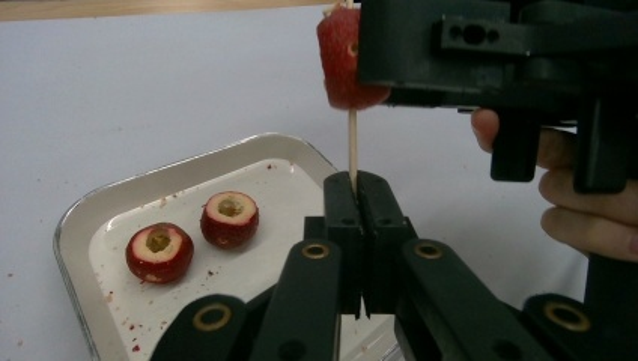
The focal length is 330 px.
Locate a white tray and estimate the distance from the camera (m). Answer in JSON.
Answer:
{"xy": [98, 208], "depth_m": 0.170}

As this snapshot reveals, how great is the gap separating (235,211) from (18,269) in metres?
0.103

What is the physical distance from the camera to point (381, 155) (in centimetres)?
26.8

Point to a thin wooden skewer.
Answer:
(351,146)

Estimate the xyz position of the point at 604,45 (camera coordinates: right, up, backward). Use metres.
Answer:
(0.066, 0.031, -0.075)

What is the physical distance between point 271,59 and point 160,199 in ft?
0.670

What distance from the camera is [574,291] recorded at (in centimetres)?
21.3

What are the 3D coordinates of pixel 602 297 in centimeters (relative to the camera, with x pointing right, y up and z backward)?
(10.7, -4.4, -12.2)

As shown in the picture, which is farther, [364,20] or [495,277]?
[495,277]

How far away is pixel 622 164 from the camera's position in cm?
10.7

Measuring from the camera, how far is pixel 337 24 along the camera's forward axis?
0.095 meters

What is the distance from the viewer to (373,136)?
0.931 ft

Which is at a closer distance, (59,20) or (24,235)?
(24,235)

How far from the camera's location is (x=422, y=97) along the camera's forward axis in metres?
0.123

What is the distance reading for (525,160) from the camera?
14.3cm

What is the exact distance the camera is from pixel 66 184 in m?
0.189

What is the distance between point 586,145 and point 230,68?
281mm

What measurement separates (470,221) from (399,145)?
8.7 centimetres

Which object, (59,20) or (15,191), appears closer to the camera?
(15,191)
